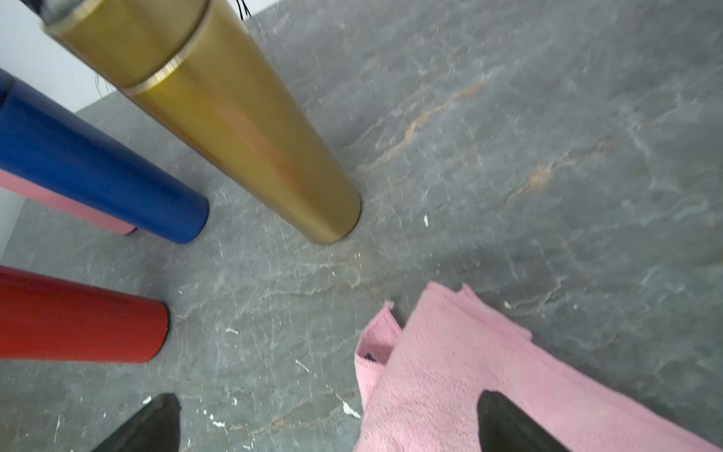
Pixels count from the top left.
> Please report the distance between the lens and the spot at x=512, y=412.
Roughly 3.2 in from the viewpoint.
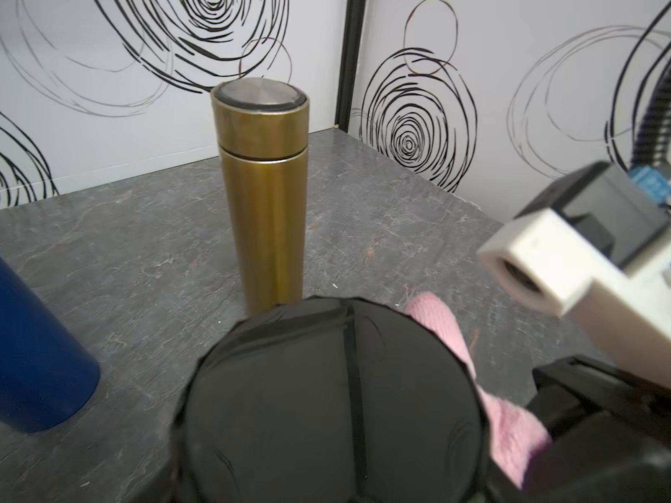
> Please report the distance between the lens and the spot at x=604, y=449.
Roughly 3.6 in from the viewpoint.
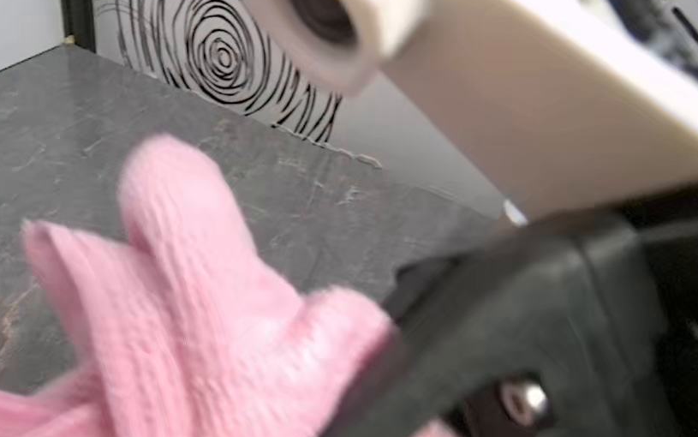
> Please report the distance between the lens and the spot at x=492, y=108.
Roughly 5.0 in from the viewpoint.
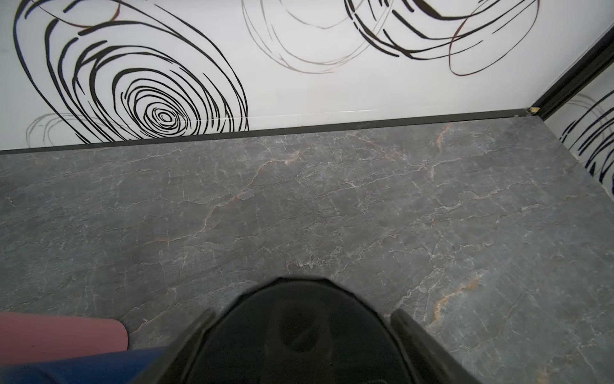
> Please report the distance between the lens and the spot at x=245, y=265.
Roughly 11.2 in from the viewpoint.
